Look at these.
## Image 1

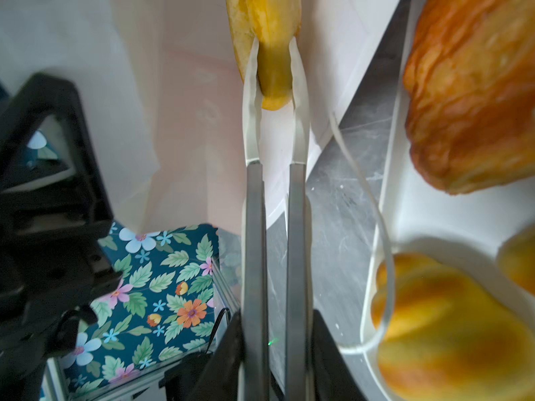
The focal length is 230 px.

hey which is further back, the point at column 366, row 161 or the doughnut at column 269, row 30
point at column 366, row 161
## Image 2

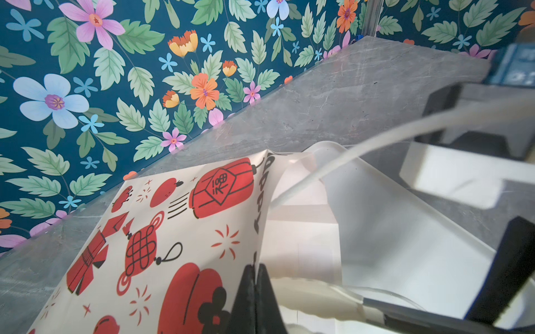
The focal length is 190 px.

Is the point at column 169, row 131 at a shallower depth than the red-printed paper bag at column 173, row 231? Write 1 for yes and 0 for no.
0
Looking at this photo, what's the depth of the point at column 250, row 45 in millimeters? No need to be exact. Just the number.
458
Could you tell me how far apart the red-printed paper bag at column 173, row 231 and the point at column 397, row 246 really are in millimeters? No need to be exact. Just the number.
272
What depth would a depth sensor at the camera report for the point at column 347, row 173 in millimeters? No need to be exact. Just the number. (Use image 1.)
186
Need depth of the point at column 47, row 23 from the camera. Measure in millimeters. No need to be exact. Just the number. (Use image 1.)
82
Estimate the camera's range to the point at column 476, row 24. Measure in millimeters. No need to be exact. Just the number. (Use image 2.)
455
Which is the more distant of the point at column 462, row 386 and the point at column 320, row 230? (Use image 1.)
point at column 320, row 230
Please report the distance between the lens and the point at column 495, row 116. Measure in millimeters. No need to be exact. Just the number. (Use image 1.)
72
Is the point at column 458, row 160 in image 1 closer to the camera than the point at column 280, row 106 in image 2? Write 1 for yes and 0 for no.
1
